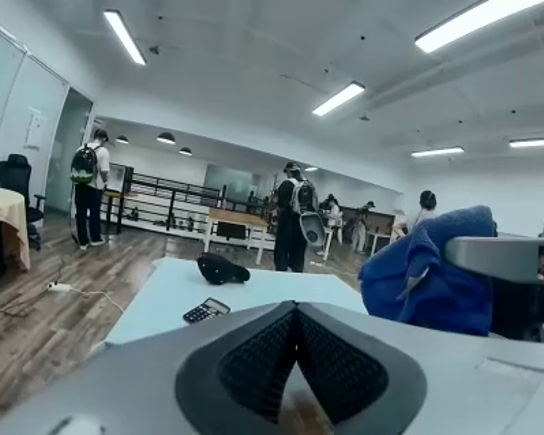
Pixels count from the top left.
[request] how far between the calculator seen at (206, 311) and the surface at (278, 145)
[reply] Looks like 425 cm.
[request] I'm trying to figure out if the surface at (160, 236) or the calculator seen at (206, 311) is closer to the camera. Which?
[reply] Going with the calculator seen at (206, 311).
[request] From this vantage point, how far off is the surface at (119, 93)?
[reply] About 341 cm.
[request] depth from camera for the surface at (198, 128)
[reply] Roughly 400 cm from the viewpoint.
